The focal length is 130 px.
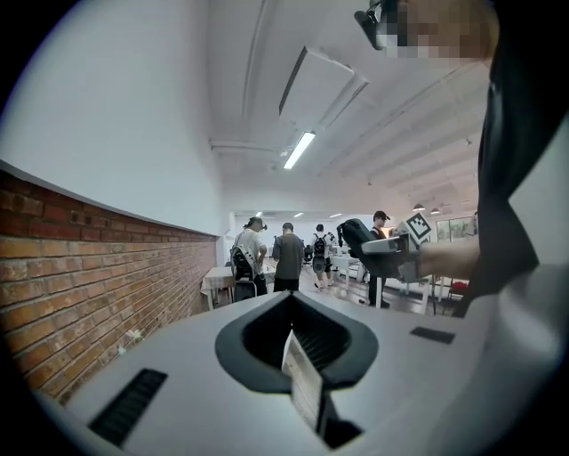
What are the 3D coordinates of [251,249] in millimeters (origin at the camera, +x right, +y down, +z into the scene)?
(-451, 286, 1678)

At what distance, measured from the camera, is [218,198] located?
2.800 meters

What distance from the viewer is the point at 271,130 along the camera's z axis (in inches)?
85.79

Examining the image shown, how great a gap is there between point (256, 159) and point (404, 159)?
446.0 cm

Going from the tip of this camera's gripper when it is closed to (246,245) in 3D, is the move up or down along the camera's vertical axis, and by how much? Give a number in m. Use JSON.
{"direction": "down", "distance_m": 0.178}

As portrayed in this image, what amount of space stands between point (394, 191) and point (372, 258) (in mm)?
7131

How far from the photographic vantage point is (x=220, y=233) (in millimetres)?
3220

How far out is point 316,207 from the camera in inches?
168.08

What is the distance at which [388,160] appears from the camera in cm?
341.5

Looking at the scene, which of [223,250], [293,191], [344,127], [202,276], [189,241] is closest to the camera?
[189,241]

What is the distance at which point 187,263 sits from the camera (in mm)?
1374

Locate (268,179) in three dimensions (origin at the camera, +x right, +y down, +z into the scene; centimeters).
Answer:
(-54.1, -141.3, 381.3)

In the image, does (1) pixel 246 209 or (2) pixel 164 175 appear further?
(1) pixel 246 209

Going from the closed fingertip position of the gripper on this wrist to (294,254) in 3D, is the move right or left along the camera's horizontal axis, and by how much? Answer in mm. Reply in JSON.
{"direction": "right", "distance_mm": 101}

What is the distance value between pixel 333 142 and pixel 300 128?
1488 mm

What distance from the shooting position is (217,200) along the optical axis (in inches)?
108.23

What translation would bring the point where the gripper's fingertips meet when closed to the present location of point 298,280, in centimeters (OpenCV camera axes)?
(15.6, 67.7, 168.4)

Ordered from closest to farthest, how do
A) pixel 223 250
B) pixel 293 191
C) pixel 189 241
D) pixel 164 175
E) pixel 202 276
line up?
pixel 164 175 → pixel 189 241 → pixel 202 276 → pixel 223 250 → pixel 293 191

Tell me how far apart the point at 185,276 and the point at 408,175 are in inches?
273.03

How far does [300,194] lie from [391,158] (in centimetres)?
311.0

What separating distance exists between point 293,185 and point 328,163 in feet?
4.061

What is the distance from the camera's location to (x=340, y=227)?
13.15 inches

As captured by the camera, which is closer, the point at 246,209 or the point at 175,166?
the point at 175,166

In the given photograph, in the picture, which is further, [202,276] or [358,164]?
[358,164]

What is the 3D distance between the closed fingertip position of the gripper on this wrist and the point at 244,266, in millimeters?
1674

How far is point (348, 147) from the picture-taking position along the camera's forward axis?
113.40 inches

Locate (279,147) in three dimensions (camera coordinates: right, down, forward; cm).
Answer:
(-11.9, -139.0, 213.5)
